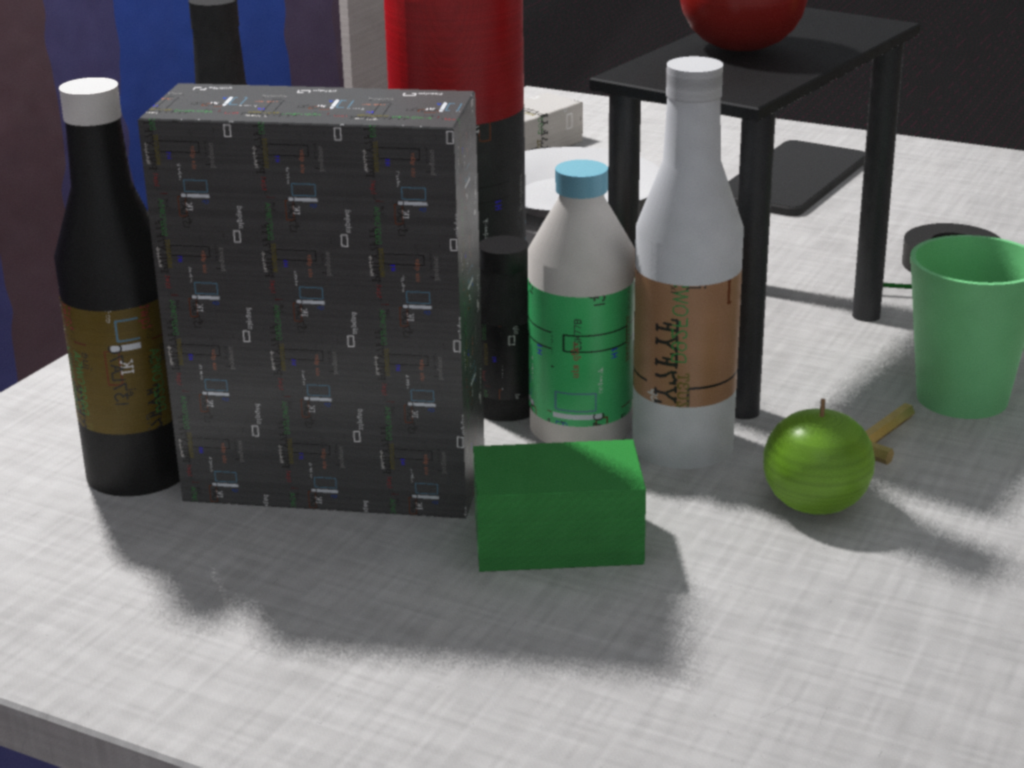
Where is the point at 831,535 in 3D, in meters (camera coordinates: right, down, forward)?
(0.172, 0.082, 0.920)

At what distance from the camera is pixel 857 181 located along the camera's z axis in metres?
1.423

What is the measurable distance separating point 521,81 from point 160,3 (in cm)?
54.2

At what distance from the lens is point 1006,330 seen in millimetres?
1006

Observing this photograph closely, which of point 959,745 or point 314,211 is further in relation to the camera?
point 314,211

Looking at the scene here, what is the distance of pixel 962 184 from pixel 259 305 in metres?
0.731

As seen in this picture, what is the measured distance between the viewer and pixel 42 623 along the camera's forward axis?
85.7 centimetres

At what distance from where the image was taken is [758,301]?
3.309 feet

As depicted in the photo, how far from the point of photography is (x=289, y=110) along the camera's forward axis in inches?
34.34

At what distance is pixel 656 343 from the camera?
960mm

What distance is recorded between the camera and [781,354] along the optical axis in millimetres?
1125

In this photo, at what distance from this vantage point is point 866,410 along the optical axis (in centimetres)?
105.1

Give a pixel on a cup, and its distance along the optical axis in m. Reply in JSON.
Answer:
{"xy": [967, 323], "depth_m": 1.003}

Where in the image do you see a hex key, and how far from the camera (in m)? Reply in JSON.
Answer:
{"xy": [887, 428], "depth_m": 1.016}

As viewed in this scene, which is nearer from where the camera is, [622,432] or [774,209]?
[622,432]

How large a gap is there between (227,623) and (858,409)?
421 mm

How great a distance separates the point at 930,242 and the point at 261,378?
0.421 metres

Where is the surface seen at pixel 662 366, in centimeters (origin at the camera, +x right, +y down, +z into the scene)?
(8.5, -1.0, 96.4)

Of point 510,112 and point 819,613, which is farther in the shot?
point 510,112
